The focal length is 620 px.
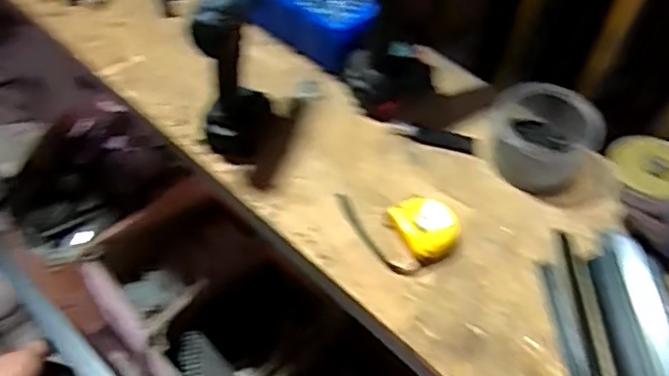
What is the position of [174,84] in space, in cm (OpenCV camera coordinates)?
(-21.7, -14.0, 84.9)

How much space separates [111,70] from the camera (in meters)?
0.893

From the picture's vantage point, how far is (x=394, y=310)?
2.214ft

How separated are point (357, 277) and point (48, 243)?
0.942m

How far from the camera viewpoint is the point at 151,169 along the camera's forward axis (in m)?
1.468

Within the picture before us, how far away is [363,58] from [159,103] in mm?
283

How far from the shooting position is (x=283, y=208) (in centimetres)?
74.4

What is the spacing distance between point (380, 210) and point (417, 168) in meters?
0.086

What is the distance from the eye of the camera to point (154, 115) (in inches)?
32.85

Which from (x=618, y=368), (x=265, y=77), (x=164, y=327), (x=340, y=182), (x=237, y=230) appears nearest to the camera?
(x=618, y=368)

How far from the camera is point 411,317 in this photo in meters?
0.669

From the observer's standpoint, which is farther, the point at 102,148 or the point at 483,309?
the point at 102,148

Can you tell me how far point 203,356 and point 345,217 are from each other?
49.3cm

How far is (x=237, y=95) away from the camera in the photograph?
77.7 centimetres

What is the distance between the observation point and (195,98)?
2.737 feet

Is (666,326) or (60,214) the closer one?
(666,326)

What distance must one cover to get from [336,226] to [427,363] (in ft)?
0.607

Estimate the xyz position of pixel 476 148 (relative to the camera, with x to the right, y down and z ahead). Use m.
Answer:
(0.184, -0.051, 0.811)

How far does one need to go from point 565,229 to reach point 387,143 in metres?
0.241

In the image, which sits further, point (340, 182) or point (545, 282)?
point (340, 182)

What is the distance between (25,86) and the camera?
224.1cm

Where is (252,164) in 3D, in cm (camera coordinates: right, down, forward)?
(-10.2, -2.9, 78.0)

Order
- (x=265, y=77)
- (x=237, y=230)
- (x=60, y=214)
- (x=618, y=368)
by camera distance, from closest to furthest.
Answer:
(x=618, y=368)
(x=265, y=77)
(x=237, y=230)
(x=60, y=214)
